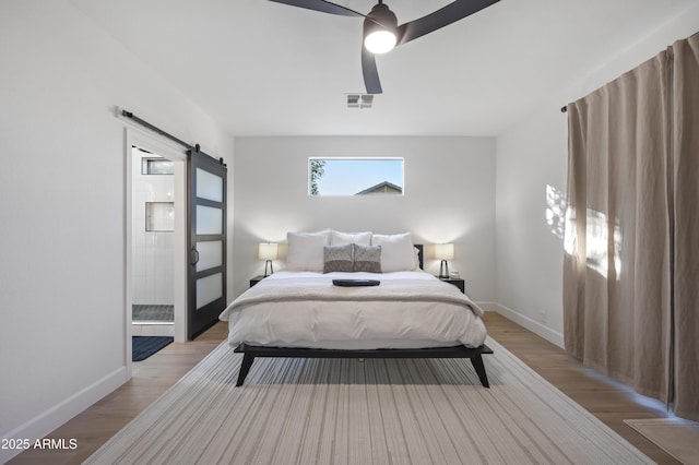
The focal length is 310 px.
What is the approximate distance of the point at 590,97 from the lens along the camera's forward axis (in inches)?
100

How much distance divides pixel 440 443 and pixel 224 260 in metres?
3.38

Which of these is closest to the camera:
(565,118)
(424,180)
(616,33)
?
(616,33)

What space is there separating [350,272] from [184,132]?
2.28 meters

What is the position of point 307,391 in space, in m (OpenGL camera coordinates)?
(-0.30, -1.12, -2.17)

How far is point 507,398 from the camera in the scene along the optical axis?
6.75 feet

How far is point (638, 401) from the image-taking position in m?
2.03

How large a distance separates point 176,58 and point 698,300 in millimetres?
3869

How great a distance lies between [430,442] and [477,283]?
10.4ft

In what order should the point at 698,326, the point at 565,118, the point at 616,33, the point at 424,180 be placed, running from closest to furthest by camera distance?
the point at 698,326, the point at 616,33, the point at 565,118, the point at 424,180

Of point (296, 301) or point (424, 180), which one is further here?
point (424, 180)

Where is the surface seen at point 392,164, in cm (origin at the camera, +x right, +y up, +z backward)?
(64, 102, -458)

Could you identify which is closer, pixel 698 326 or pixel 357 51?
pixel 698 326

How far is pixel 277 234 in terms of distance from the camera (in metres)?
4.45

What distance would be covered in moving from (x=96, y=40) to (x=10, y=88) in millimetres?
756

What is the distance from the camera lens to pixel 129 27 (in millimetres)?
2088

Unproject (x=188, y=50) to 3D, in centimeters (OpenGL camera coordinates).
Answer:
(-123, 139, -235)

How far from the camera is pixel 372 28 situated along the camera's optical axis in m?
1.67

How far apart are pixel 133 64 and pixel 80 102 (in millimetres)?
672

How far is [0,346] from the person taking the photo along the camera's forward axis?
4.86 feet

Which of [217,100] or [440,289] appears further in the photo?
[217,100]

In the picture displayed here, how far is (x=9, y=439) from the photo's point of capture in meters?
1.51

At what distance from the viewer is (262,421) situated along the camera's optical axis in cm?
182
